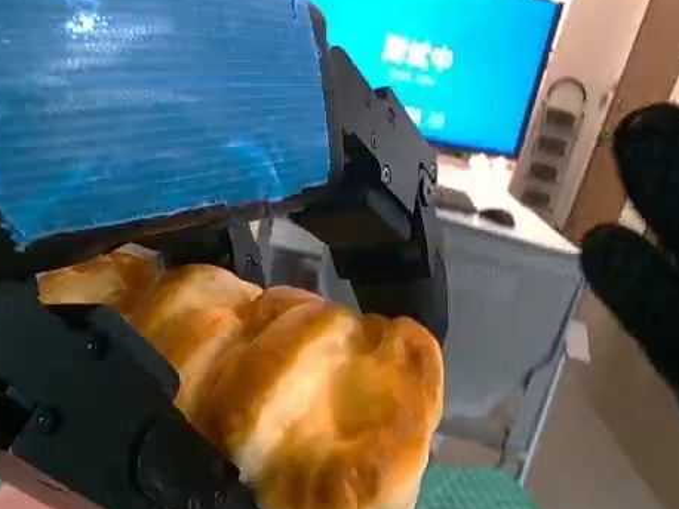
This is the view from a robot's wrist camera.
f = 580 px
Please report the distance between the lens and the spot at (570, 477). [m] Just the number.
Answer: 1.883
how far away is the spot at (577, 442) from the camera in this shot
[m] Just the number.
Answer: 2.105
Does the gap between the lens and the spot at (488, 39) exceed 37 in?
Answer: yes
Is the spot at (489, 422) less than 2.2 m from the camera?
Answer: yes
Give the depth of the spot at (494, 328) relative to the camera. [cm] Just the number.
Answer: 101.5
